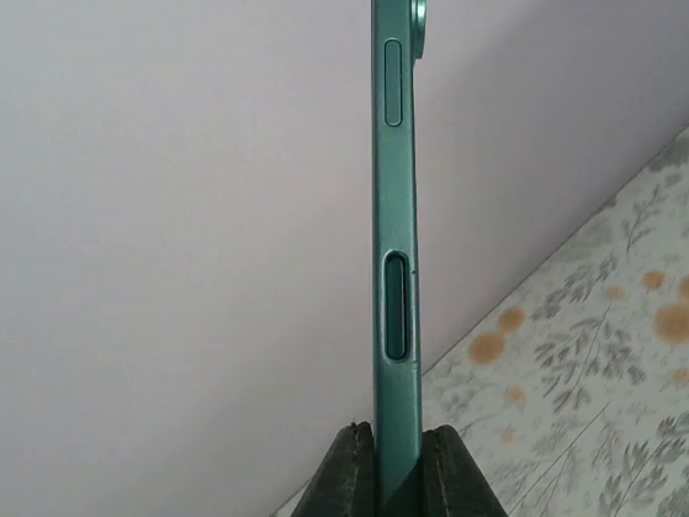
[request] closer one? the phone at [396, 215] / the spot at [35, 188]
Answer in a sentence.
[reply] The phone at [396, 215] is nearer the lens.
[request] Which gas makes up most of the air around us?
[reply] Nitrogen
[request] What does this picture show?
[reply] A teal phone seen edge-on is held by a dark gripper, with a plain pale surface and a white floral-patterned surface behind it.
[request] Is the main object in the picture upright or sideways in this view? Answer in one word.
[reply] Upright
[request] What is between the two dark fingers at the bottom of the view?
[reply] A teal phone is between them.
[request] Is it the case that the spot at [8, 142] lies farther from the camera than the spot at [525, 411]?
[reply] No.
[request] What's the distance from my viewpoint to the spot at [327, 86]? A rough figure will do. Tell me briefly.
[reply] 415 mm, roughly.
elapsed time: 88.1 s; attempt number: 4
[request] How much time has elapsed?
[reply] The elapsed time is 88.1 s.
